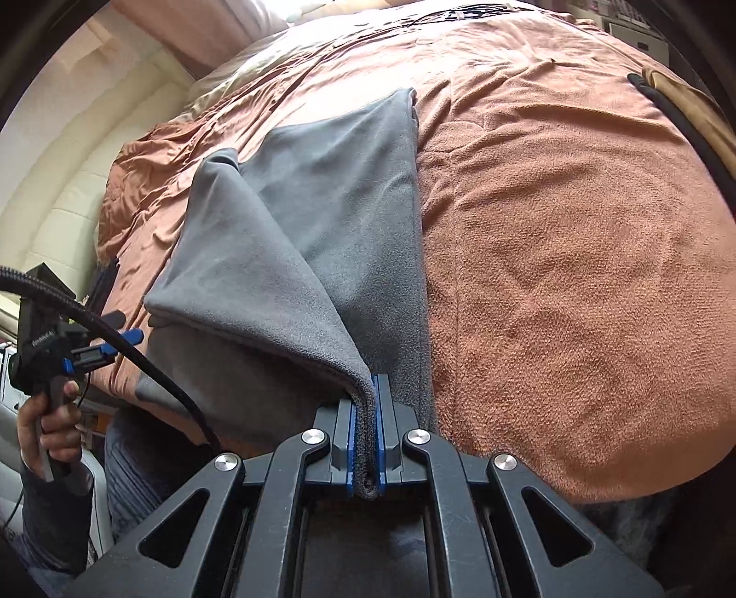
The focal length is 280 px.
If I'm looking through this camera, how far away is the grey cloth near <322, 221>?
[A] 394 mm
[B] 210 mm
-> [B]
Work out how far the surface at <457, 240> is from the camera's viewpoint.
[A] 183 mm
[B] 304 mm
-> [A]
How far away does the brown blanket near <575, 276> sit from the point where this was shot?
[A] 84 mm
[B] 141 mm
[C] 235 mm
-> [B]
